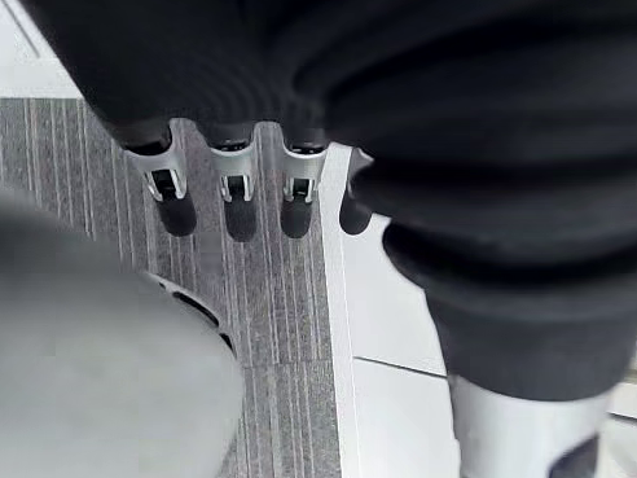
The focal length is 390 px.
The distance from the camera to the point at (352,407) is 62.4 cm.
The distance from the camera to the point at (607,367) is 6.6 cm.
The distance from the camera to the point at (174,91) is 8.0 cm.
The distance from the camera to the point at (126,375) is 11.8 cm.
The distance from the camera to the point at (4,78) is 52.2 cm.
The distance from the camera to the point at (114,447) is 10.9 cm.
